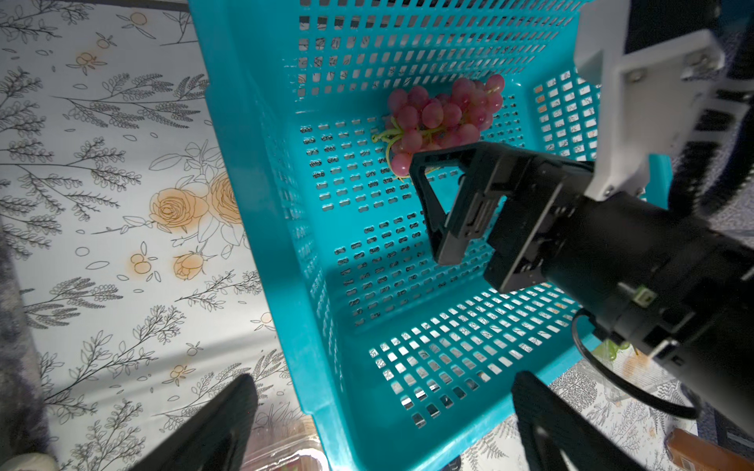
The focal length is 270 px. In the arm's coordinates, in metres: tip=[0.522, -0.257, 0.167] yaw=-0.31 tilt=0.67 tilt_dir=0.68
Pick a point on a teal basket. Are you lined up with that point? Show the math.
Teal basket: at (407, 345)
Going straight down, the gripper lands at: (336, 335)
Error right in the picture ≈ 0.069 m
Error up in the picture ≈ -0.026 m
Picture right, in the arm's axes = (cos(yaw), sin(yaw)) = (cos(-0.31), sin(-0.31)) = (0.952, -0.305)
Picture up, in the arm's axes = (-sin(yaw), cos(yaw)) = (0.305, 0.952)
Move = error right × picture right + error up × picture up = 0.069 × (0.952, -0.305) + (-0.026) × (0.305, 0.952) = (0.058, -0.046) m
Target = tip + move = (0.522, -0.257) + (0.058, -0.046) = (0.580, -0.303) m
Distance to move = √(0.058² + (-0.046)²) = 0.074 m
Lined up (within 0.02 m)? 0.074 ≥ 0.02, so no
